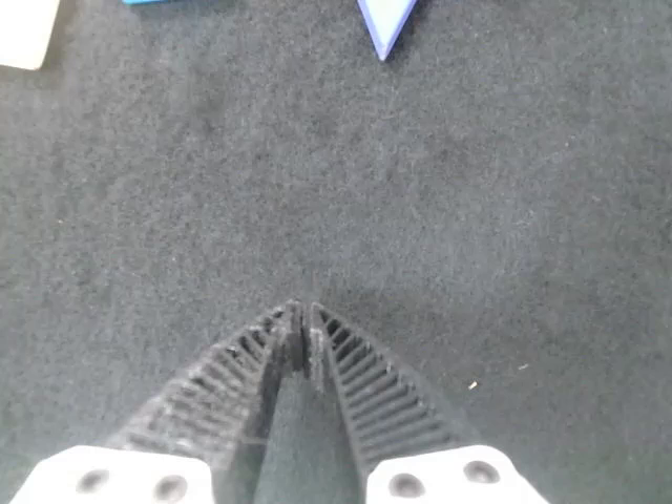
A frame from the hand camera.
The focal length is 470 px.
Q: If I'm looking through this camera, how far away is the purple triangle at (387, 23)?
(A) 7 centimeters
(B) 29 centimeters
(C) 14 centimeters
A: (C)
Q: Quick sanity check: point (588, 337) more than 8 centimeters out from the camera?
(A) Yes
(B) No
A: (A)
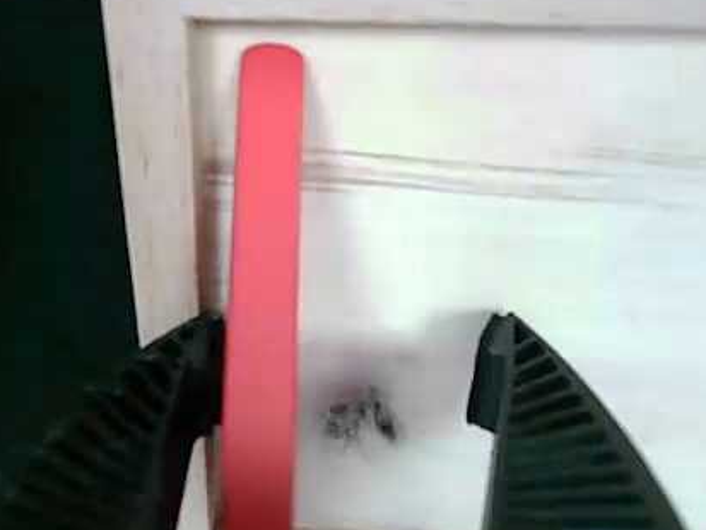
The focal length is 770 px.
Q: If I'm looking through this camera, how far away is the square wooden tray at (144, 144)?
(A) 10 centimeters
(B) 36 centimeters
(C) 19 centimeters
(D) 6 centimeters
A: (A)
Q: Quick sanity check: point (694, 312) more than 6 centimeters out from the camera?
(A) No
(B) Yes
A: (B)
